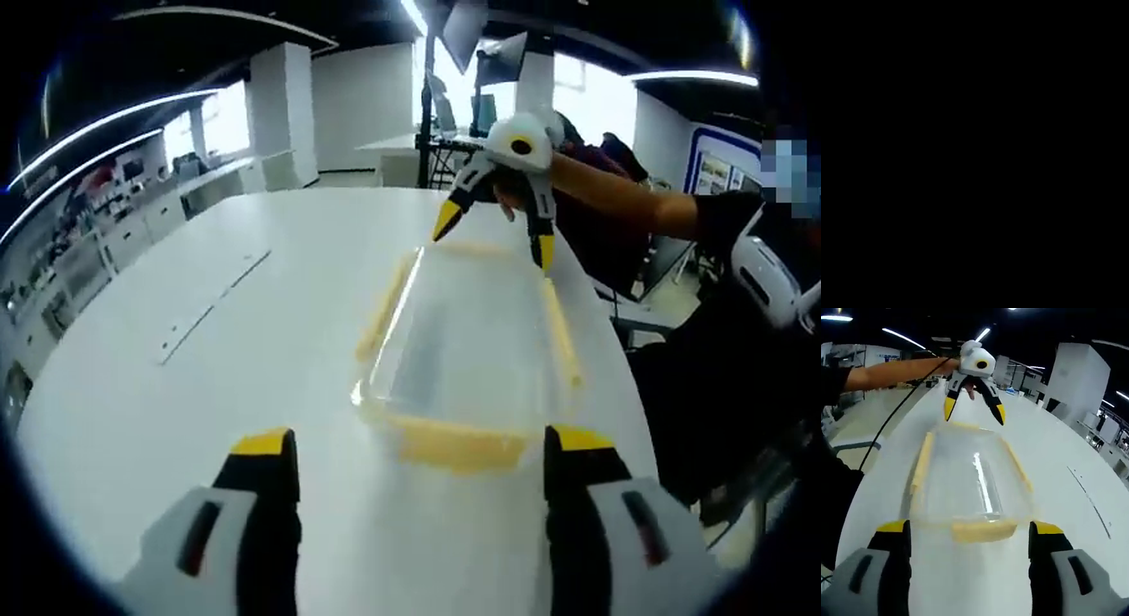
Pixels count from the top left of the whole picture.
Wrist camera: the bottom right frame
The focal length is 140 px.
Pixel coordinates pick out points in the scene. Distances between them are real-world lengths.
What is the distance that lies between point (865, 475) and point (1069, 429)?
1271mm

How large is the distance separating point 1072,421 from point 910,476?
3.087m

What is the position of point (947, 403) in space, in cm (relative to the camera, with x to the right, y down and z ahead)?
(-5.3, -11.5, 24.6)

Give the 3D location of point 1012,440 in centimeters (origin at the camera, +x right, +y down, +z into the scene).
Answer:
(12.6, -7.3, 44.6)

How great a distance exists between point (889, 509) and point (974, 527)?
0.151m

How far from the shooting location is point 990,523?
115 mm

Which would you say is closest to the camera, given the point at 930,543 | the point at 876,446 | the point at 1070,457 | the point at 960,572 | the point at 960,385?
the point at 960,572

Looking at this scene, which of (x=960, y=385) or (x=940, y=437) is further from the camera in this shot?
(x=940, y=437)

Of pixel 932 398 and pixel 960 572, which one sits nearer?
pixel 960 572

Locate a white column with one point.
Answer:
(1074, 379)

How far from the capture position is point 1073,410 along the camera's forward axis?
6.905ft

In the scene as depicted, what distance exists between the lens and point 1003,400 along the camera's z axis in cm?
104.2

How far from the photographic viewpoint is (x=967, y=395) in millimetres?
928

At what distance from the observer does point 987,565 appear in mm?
143

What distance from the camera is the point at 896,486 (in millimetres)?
213

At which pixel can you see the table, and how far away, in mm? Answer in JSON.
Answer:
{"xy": [1077, 519], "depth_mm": 225}

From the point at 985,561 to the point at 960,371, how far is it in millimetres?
343

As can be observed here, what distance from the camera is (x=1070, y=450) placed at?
52.6 cm

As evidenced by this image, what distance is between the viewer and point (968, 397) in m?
0.855
